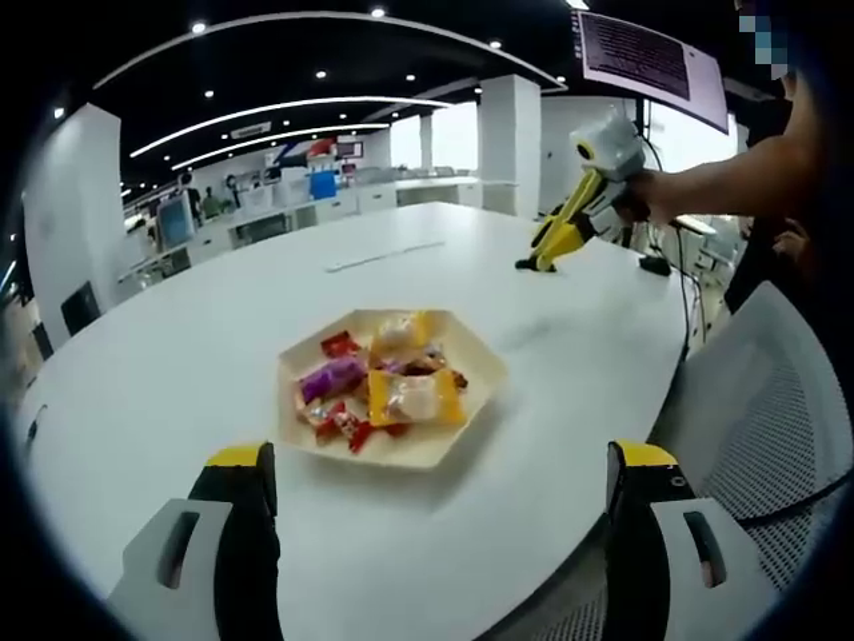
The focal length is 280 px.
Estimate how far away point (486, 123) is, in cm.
391.1
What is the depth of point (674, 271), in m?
0.554
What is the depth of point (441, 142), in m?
5.377
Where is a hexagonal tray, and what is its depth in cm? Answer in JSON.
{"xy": [419, 450], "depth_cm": 19.7}
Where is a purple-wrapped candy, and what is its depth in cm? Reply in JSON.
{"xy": [342, 373], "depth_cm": 24.0}
